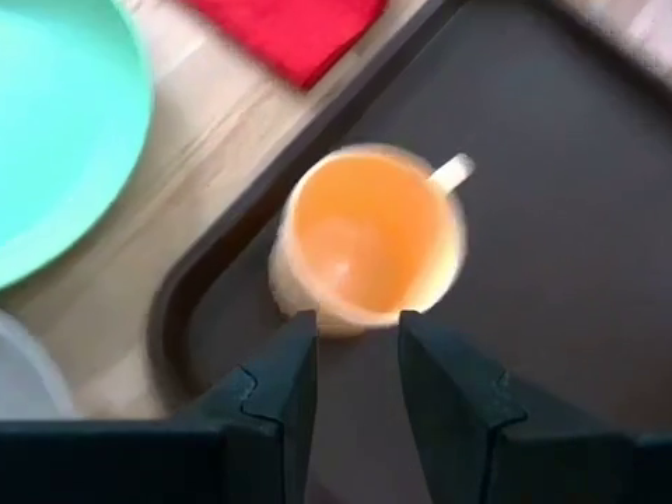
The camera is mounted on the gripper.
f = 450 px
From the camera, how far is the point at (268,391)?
66 mm.

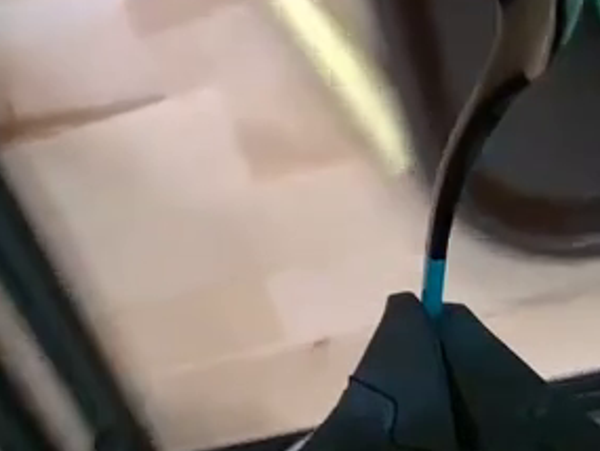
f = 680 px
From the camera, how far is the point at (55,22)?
285 mm.

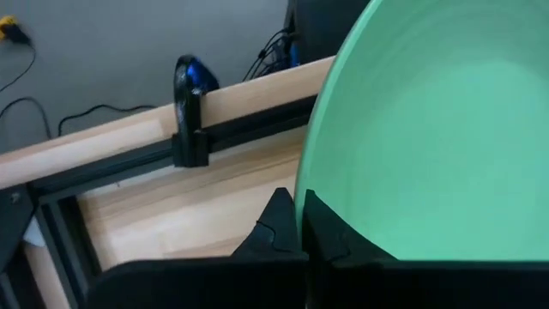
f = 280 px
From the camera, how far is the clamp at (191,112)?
193 mm.

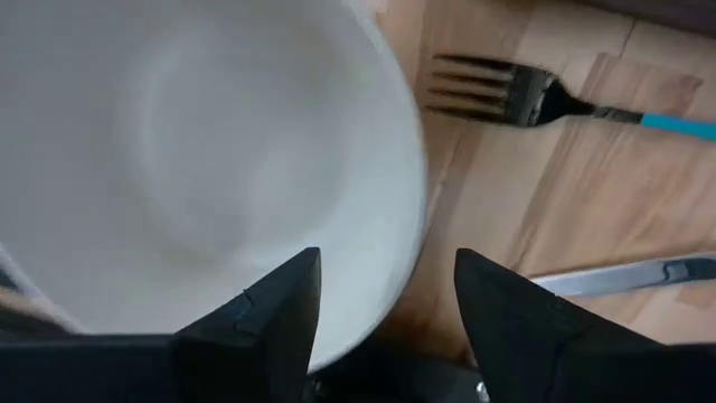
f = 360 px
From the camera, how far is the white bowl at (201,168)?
187 mm.

